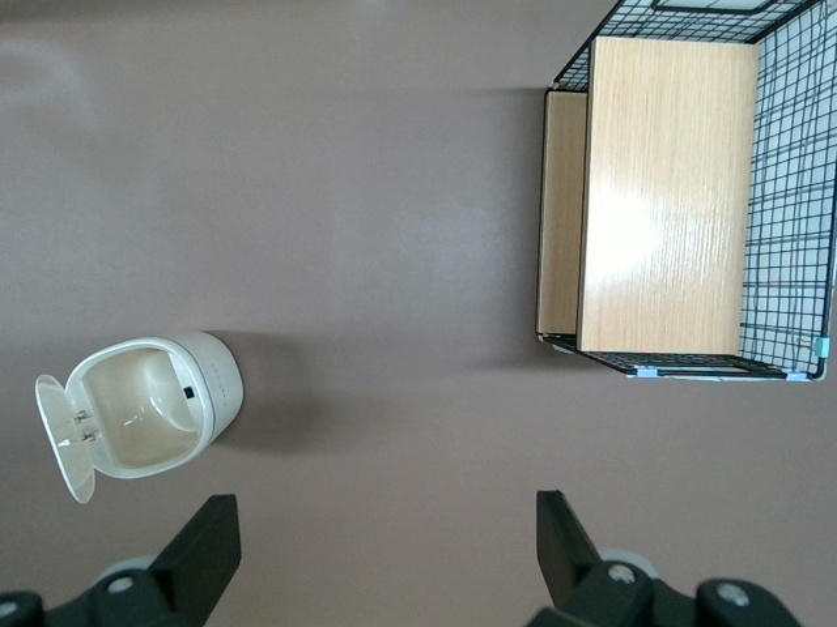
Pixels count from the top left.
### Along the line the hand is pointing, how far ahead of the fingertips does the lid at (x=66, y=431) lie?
About 23.2 cm.

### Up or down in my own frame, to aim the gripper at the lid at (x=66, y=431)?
Down.

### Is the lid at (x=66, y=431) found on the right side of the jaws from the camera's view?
No.

